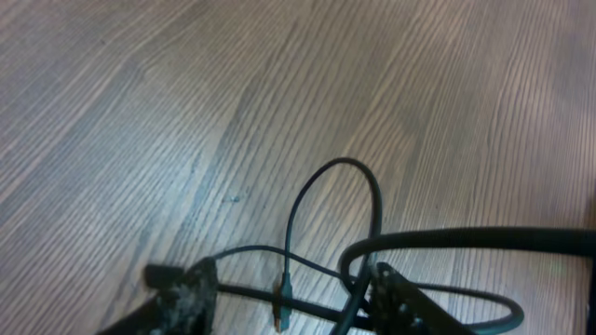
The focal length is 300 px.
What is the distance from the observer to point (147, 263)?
24.0cm

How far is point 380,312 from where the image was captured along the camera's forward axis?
0.079 metres

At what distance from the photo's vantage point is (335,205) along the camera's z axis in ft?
0.993

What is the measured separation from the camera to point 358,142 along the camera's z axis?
12.97 inches

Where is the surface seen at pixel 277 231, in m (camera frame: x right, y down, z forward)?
(-0.019, 0.058, 0.279)

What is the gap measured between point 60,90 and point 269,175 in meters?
0.191

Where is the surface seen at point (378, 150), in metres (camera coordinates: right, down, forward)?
(0.088, -0.020, 0.335)

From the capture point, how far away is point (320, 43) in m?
0.349

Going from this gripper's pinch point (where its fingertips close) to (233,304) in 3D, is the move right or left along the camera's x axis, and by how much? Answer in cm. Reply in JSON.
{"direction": "left", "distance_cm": 5.4}

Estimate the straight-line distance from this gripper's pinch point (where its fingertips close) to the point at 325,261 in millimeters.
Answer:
199

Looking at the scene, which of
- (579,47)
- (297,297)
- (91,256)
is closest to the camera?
(91,256)

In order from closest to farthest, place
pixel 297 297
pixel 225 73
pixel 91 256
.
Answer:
pixel 91 256 < pixel 297 297 < pixel 225 73

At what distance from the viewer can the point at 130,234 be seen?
242 mm

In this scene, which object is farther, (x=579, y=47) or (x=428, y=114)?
(x=579, y=47)

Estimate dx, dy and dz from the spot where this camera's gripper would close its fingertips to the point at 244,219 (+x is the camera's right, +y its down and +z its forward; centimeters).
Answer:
(-4.8, 1.2, 17.7)

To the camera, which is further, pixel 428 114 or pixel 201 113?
pixel 428 114

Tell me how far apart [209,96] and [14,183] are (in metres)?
0.165

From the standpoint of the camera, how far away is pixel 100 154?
9.85 inches

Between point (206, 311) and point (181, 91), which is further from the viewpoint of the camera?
point (181, 91)

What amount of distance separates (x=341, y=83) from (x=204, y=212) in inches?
8.02

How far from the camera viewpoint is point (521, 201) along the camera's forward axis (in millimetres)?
383

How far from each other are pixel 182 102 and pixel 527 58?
0.509m

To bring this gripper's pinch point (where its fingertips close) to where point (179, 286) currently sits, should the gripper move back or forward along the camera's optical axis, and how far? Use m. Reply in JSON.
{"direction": "back", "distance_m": 0.024}

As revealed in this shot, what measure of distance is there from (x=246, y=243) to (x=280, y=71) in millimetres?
181

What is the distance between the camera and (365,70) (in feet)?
1.176

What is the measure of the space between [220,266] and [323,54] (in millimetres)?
250

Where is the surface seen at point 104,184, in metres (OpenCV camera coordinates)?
(-0.159, 0.014, 0.245)
